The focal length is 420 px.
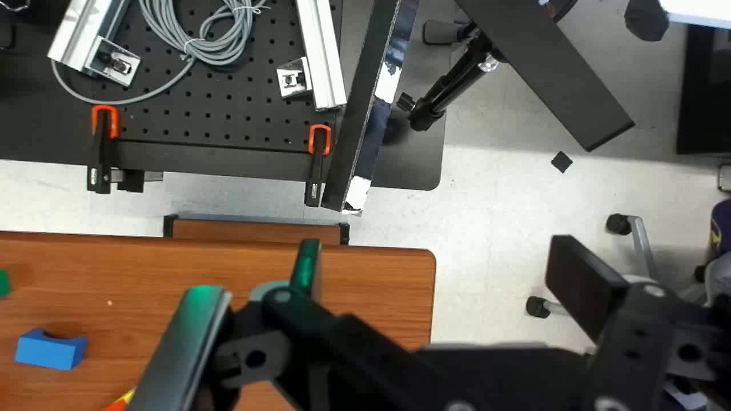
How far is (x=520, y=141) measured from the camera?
1.337 meters

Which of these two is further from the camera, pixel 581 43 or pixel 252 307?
pixel 581 43

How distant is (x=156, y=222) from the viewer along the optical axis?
4.044ft

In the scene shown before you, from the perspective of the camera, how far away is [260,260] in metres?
0.530

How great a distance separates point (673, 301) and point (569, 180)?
4.545ft

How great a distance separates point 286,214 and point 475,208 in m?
0.592

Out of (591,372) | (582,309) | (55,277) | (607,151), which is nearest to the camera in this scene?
(591,372)

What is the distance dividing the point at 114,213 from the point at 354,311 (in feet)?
3.229

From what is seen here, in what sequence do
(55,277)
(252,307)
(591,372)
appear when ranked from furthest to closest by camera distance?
1. (55,277)
2. (252,307)
3. (591,372)

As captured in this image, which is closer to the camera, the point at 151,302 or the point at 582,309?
the point at 582,309

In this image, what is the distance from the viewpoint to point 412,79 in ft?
1.869

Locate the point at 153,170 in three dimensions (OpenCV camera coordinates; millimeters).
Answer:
(-274, -47, 543)

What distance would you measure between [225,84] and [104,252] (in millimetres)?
254

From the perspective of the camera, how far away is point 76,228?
3.973 ft

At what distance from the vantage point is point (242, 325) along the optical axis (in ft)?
0.362

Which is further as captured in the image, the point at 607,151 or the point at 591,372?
the point at 607,151

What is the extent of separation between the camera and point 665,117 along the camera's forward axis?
138.3 centimetres

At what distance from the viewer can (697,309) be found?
116mm

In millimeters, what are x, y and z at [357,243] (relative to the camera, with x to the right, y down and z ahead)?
(-25, 114, 1296)

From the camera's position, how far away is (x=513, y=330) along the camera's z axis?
138.0 centimetres

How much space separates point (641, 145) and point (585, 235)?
1.144 feet

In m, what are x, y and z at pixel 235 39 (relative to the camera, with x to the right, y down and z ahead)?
(-0.161, -0.207, 0.519)

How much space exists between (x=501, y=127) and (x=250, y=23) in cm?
99.1
